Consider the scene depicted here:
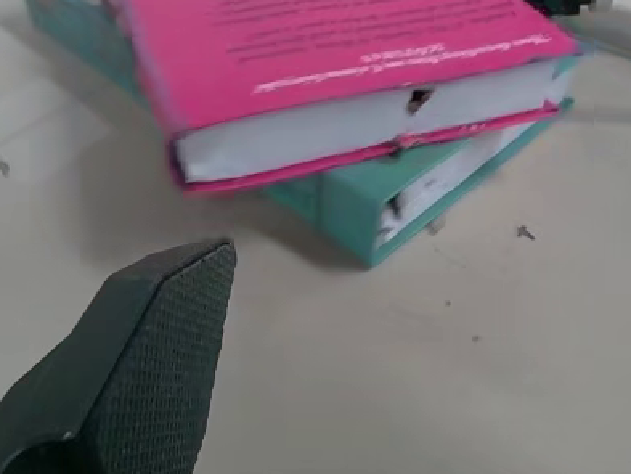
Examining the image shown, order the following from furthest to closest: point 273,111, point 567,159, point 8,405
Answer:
point 567,159
point 273,111
point 8,405

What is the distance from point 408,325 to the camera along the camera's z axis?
0.698 ft

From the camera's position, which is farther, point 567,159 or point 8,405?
point 567,159

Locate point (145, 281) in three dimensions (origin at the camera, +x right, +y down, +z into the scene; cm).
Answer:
(-2.0, 0.5, 7.9)

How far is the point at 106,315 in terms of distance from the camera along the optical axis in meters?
0.074

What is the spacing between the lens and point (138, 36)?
0.724ft

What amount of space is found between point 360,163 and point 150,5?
0.097m

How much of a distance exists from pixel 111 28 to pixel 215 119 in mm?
123

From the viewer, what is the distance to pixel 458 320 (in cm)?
21.4

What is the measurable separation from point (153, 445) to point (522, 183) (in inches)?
8.87

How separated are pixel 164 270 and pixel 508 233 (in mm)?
188

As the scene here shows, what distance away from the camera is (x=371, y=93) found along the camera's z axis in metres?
0.202

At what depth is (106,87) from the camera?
30.1 centimetres

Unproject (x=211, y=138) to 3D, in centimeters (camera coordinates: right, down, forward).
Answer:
(-3.0, -2.9, 18.9)

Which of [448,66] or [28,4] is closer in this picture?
[448,66]

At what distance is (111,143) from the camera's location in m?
0.273

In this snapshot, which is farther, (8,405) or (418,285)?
(418,285)

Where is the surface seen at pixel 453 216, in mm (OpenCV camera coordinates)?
(55, -8, 250)

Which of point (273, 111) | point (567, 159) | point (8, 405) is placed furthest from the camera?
point (567, 159)

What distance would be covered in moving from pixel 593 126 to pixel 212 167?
0.195 m

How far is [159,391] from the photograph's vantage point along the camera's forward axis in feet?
0.245

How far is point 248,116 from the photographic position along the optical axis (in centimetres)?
18.9

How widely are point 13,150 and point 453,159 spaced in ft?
0.577
